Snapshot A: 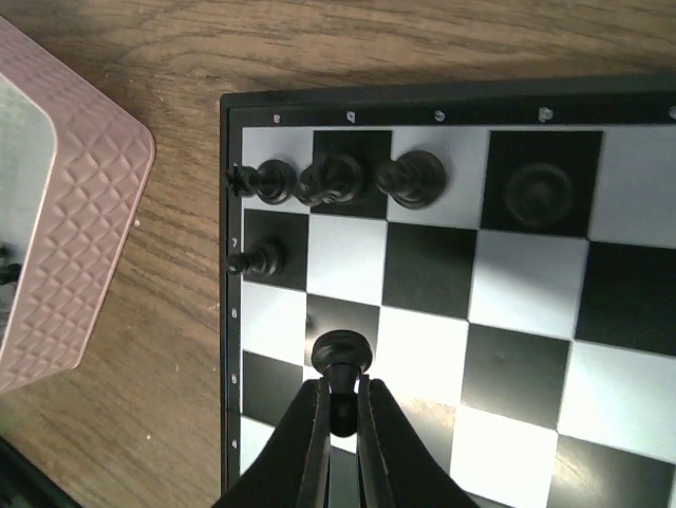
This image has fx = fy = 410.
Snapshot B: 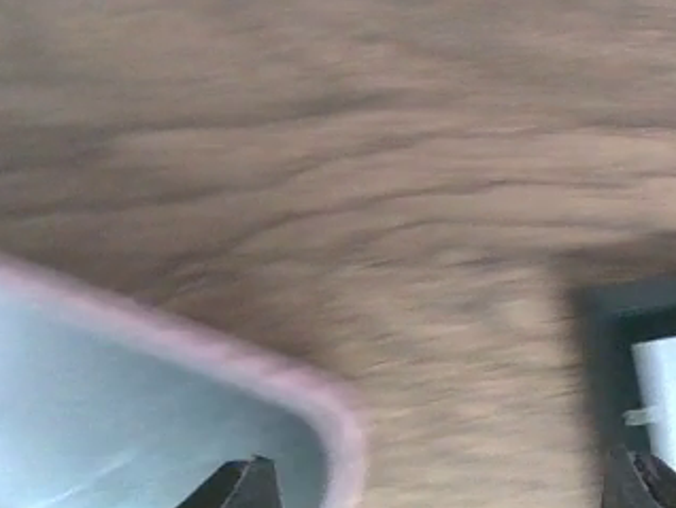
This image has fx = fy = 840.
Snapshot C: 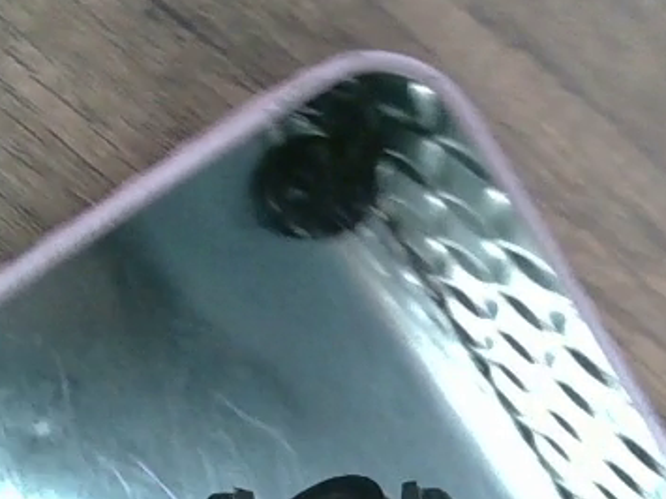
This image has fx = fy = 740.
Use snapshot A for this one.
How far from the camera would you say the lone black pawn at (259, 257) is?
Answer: 161 millimetres
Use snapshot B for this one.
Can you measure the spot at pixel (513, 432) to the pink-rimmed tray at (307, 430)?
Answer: 50 millimetres
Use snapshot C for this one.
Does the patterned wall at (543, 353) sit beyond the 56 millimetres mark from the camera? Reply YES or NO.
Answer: YES
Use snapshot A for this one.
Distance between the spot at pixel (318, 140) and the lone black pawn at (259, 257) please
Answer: 50 millimetres
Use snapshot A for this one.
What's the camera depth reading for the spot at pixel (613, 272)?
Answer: 120 millimetres
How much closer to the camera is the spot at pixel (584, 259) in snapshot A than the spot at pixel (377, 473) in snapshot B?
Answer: 82 millimetres
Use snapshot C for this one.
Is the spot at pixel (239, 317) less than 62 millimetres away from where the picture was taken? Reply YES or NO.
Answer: NO
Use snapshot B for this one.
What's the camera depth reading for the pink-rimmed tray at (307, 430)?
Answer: 205 millimetres
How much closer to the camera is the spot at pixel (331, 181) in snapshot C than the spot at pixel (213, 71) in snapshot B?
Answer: 91 millimetres
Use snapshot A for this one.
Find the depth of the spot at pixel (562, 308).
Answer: 127 millimetres
